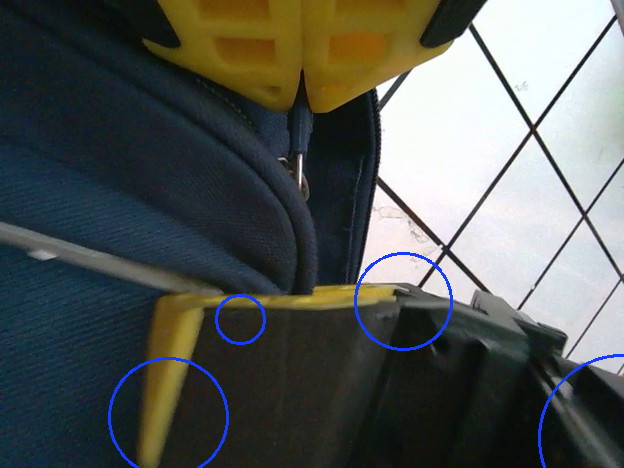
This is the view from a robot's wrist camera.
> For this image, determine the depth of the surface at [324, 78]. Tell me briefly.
The camera depth at the surface at [324, 78] is 2.9 inches.
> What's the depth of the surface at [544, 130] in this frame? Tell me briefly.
The camera depth at the surface at [544, 130] is 10.2 inches.
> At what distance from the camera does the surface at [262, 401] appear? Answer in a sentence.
The camera sees the surface at [262, 401] at a depth of 2.7 inches.
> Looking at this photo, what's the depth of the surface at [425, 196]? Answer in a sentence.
From where the picture was taken, the surface at [425, 196] is about 9.1 inches away.
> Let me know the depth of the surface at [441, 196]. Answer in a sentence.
The estimated depth of the surface at [441, 196] from the camera is 9.3 inches.
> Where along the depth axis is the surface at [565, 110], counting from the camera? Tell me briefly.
The camera depth at the surface at [565, 110] is 10.4 inches.
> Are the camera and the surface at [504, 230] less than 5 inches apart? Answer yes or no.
No
